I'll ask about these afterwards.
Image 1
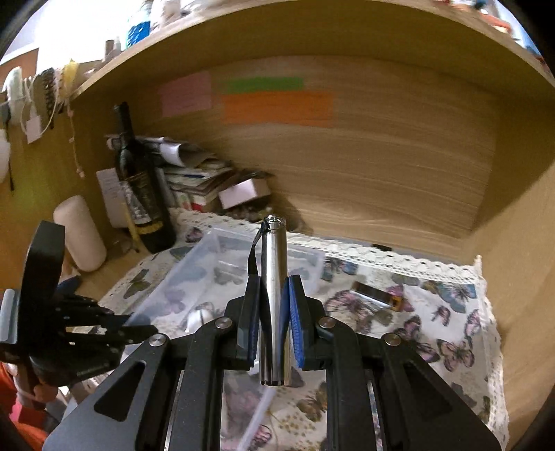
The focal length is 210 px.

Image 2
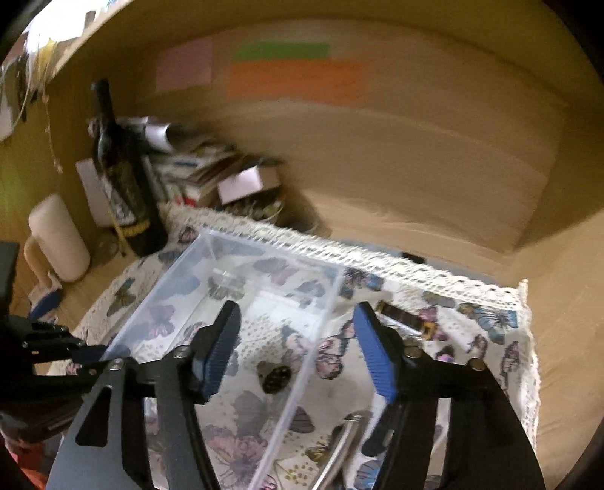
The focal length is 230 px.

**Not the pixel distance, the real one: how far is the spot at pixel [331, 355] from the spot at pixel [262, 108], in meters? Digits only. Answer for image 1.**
0.384

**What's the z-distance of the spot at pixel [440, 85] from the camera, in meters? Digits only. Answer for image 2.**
0.192

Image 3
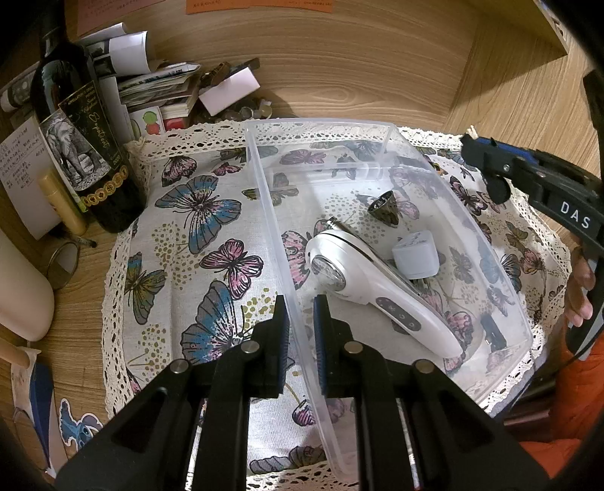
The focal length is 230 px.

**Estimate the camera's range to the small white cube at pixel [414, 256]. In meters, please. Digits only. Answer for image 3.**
0.172

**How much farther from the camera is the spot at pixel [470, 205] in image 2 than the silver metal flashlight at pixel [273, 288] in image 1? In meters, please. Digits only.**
0.164

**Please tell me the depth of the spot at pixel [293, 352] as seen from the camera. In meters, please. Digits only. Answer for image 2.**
0.226

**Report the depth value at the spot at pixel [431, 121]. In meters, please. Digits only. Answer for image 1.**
0.239

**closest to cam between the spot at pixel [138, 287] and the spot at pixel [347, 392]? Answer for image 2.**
spot at pixel [347, 392]

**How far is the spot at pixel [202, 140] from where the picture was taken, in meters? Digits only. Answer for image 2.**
0.338

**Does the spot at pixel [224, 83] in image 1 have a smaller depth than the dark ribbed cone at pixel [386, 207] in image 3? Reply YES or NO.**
NO

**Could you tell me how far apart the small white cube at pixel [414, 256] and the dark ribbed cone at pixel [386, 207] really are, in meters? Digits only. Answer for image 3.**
0.067

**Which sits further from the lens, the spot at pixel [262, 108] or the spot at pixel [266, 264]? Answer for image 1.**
spot at pixel [262, 108]

